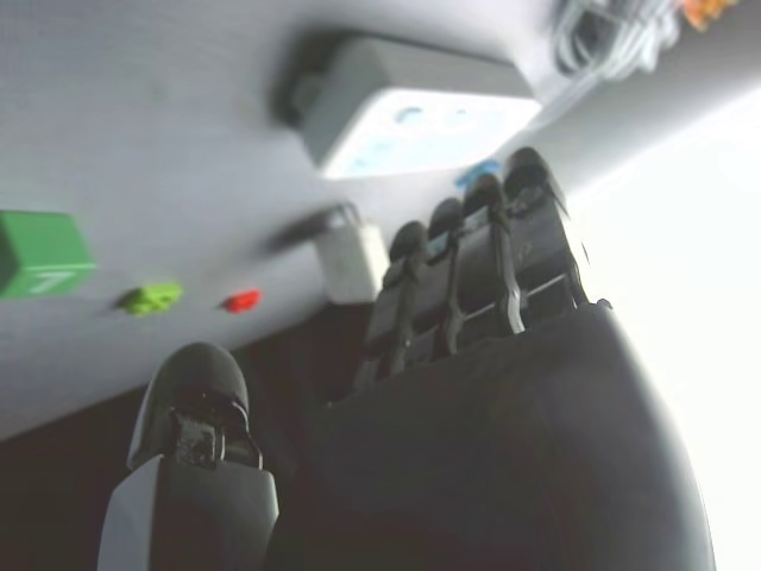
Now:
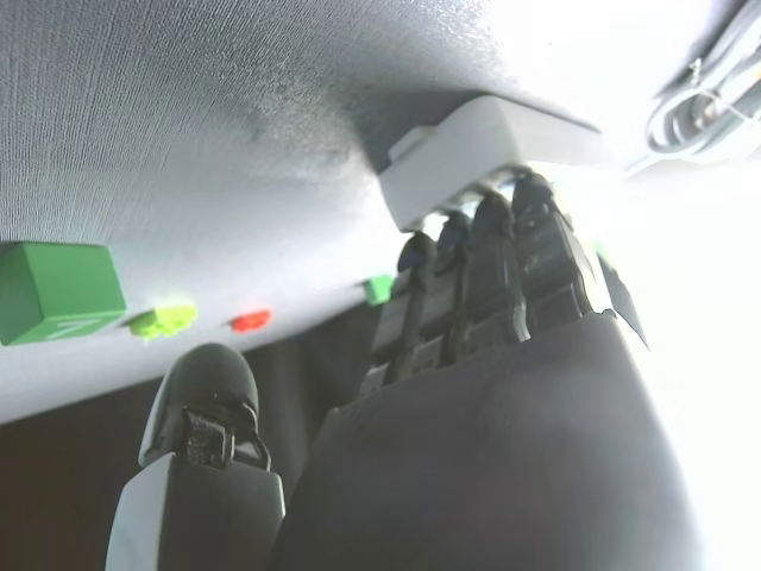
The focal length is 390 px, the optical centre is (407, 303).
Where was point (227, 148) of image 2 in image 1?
[139, 110]
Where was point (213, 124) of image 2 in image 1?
[118, 88]
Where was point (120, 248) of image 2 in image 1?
[83, 216]
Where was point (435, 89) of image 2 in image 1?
[307, 35]
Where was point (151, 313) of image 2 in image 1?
[138, 291]
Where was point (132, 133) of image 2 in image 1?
[55, 103]
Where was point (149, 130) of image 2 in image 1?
[68, 99]
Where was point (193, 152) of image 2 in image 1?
[112, 117]
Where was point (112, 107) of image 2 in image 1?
[32, 81]
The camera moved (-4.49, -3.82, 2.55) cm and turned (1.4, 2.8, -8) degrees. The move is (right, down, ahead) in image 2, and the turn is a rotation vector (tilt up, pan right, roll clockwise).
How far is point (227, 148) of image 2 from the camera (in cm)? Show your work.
Match in image 1: (139, 110)
Lens distortion: small
Without the rotation = (139, 110) rotated by (-1.4, -2.8, 8) degrees = (144, 78)
Disparity in x = 144 − 227 = -83 px
Pixels from centre = 144 − 407 = -263 px
Depth = (focal length × move right − pixels from centre × move ahead) ÷ disparity = (390 × (-4.49) − (-263) × 2.55) ÷ (-83) = (-1751.1 − (-670.65)) ÷ (-83) = -1080.45 ÷ (-83) = 13.0 cm
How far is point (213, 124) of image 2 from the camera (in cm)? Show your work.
Match in image 1: (118, 88)
Lens distortion: small
Without the rotation = (118, 88) rotated by (-1.4, -2.8, 8) degrees = (125, 53)
Disparity in x = 125 − 213 = -88 px
Pixels from centre = 125 − 407 = -282 px
Depth = (focal length × move right − pixels from centre × move ahead) ÷ disparity = (390 × (-4.49) − (-282) × 2.55) ÷ (-88) = (-1751.1 − (-719.1)) ÷ (-88) = -1032 ÷ (-88) = 11.7 cm
